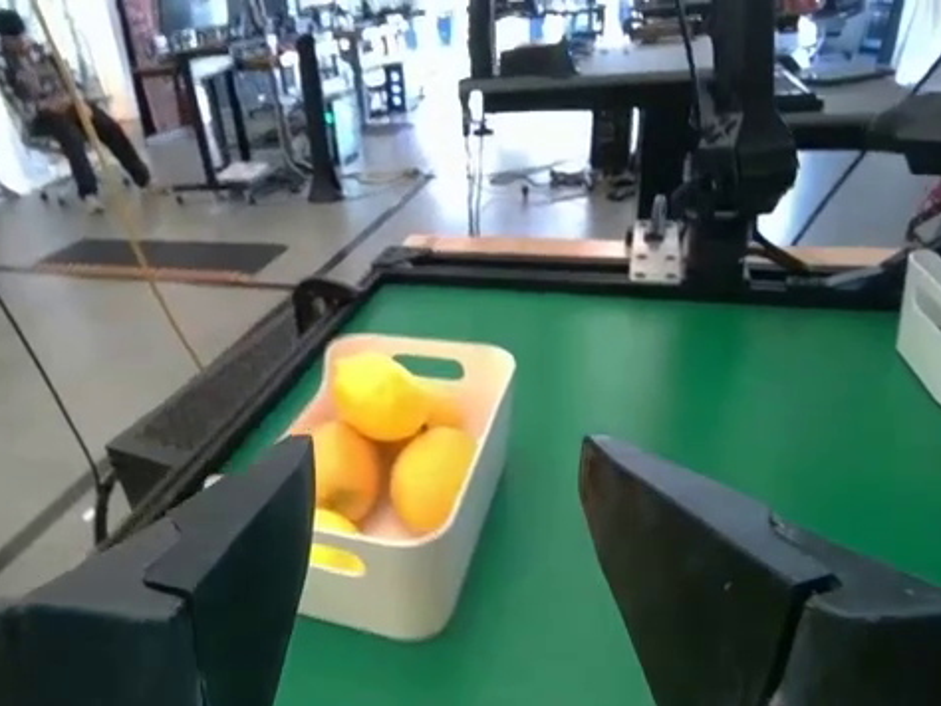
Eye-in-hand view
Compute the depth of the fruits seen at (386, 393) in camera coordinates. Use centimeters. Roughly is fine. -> approximately 40 centimetres
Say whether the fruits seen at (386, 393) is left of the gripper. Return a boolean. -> true
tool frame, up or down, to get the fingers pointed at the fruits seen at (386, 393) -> down
